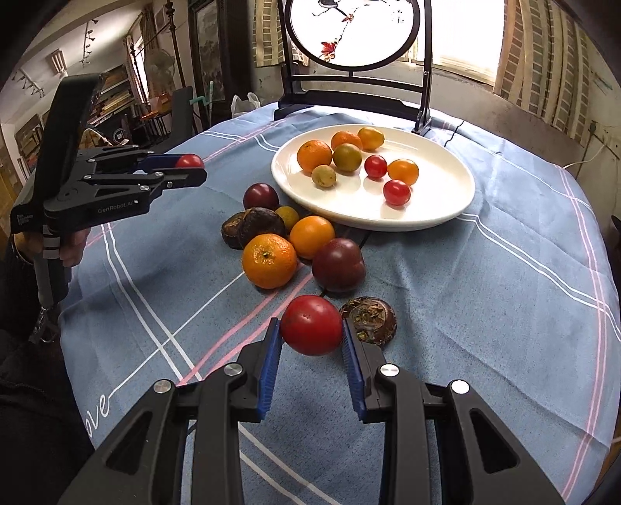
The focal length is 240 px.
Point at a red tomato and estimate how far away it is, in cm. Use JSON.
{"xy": [311, 325], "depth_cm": 10.8}
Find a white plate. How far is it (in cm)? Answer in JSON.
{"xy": [443, 190], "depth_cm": 25.8}
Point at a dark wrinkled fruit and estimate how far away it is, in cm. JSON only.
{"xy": [257, 222], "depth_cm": 19.8}
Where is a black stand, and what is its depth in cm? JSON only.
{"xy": [296, 99], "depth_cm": 51.6}
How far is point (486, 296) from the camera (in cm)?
17.2
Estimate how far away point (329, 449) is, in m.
0.114
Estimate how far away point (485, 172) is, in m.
0.309
